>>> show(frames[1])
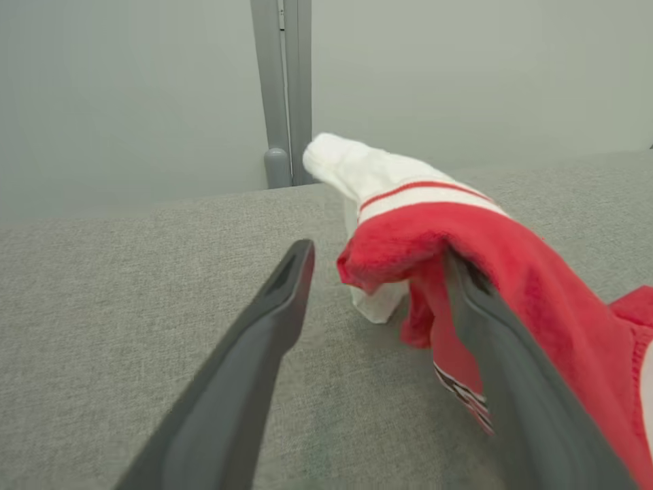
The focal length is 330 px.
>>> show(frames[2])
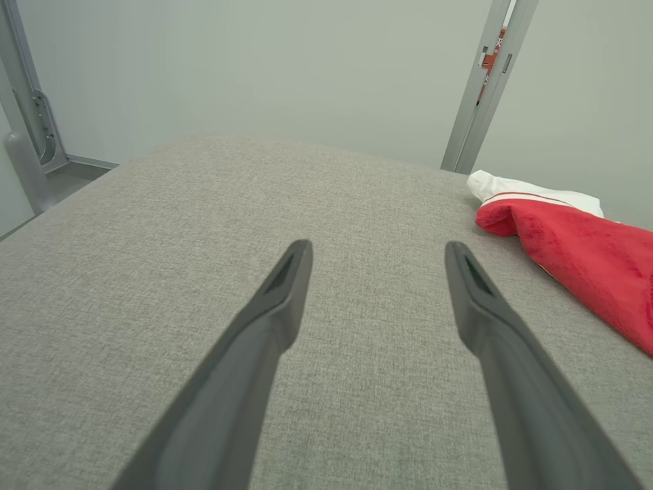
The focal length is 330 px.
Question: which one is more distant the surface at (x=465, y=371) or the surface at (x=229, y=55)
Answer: The surface at (x=229, y=55)

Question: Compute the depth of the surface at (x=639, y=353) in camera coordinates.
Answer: 0.207 meters

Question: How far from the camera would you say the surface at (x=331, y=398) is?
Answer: 0.179 meters

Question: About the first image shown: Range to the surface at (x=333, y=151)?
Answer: 0.133 meters

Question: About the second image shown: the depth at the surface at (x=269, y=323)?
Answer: 0.078 meters

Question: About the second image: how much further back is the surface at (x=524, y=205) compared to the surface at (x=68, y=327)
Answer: 0.059 meters

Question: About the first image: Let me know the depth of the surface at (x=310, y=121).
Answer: 0.537 meters

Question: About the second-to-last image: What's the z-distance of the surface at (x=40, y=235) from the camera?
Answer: 0.244 meters

